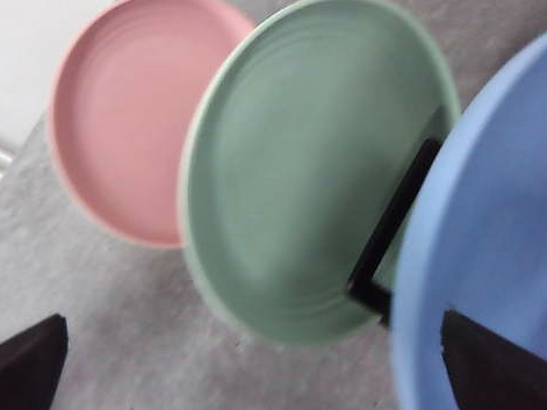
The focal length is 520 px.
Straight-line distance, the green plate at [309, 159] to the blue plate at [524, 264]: 0.13 metres.
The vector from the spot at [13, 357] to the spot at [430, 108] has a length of 0.30 metres.
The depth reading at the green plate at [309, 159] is 0.31 metres.
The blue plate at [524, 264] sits 0.23 metres from the camera.
